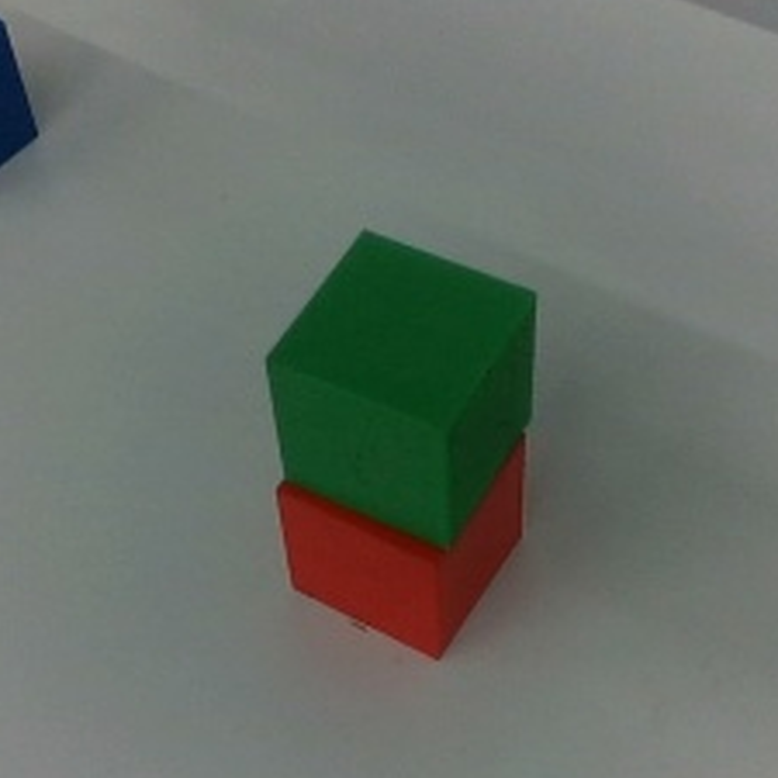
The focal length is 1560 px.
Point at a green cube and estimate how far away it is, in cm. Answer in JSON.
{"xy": [399, 368], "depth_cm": 37.3}
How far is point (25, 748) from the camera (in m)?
0.431
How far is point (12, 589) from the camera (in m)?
0.461
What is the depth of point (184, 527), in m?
0.471
